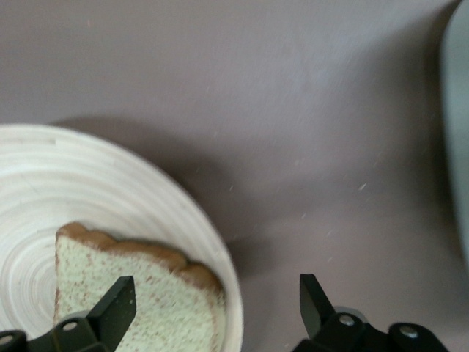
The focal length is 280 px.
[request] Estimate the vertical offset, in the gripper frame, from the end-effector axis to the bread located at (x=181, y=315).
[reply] 0.048 metres down
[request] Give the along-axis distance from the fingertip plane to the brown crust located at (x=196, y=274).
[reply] 0.040 metres
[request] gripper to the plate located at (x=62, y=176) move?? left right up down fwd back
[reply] 0.119 metres left, 0.055 metres up, 0.054 metres forward
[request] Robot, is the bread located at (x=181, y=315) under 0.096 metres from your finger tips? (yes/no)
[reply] Yes
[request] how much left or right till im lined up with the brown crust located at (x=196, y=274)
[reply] 0.018 metres left
